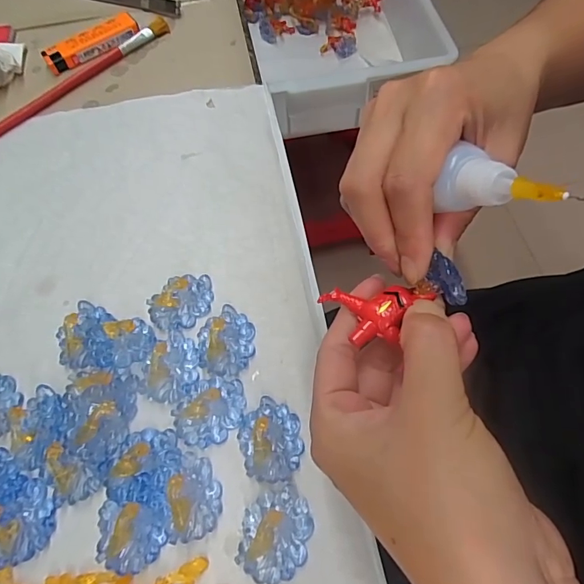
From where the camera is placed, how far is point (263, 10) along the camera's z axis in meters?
0.72

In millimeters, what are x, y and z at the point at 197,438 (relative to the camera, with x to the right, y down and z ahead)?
(-47, 72, 215)

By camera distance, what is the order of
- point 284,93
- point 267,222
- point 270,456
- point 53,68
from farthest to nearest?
point 284,93
point 53,68
point 267,222
point 270,456

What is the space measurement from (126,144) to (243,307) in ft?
0.51

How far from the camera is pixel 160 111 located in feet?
1.02

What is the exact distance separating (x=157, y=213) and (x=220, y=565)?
0.20 meters

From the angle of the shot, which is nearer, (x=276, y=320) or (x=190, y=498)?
(x=190, y=498)

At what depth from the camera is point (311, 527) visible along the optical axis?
199 mm

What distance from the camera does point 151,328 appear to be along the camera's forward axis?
9.39 inches

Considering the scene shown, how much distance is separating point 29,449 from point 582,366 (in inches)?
11.51

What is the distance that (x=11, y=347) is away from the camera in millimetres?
241

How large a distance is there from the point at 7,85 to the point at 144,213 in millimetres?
191

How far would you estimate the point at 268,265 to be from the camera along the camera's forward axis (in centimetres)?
25.4

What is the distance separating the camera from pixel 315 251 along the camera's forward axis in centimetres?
103.3

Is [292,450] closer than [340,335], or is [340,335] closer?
[340,335]

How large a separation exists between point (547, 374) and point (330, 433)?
6.59 inches

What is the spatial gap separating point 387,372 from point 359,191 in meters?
0.08

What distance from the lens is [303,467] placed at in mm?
209

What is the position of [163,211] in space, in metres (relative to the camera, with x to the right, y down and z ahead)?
(-0.085, -0.053, 0.276)

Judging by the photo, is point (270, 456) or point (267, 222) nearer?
point (270, 456)

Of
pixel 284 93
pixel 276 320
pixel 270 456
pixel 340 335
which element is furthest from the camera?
pixel 284 93

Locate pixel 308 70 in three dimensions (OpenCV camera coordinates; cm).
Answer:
(2.6, -36.2, 68.0)

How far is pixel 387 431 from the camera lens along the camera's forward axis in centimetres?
14.5
